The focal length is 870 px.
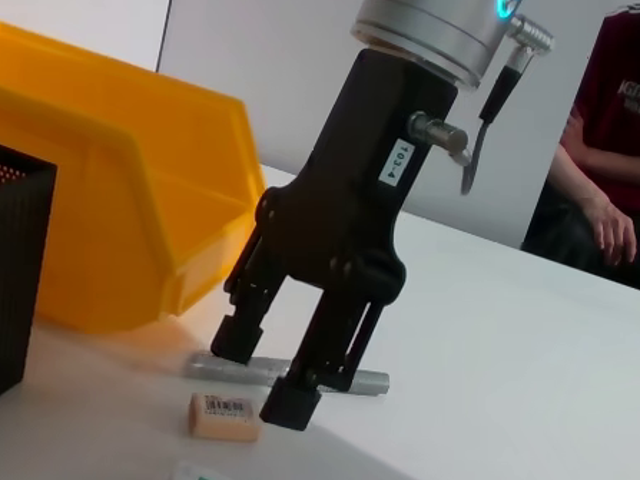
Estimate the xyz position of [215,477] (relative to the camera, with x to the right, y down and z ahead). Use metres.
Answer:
(-0.044, 0.100, 0.370)

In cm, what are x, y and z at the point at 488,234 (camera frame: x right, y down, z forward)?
(16.7, -0.6, 86.5)

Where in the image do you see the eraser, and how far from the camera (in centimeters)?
(225, 414), 41.2 centimeters

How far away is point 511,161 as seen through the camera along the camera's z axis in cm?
84.0

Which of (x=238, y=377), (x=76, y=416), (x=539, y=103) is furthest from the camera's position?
(x=539, y=103)

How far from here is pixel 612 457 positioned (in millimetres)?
500

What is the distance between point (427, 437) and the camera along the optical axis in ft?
1.529

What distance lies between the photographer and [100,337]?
47.3 centimetres

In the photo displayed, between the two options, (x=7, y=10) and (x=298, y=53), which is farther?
(x=298, y=53)

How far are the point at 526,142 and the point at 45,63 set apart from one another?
18.10 inches

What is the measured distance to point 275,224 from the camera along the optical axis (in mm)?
363

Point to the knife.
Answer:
(361,381)

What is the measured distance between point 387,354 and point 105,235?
0.198 metres

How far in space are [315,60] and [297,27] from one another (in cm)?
3.7

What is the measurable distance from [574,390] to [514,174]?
1.044 ft

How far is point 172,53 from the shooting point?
0.893 meters

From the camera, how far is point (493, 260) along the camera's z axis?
773 millimetres

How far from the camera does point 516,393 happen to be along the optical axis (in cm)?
54.3

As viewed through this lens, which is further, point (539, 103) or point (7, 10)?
point (539, 103)
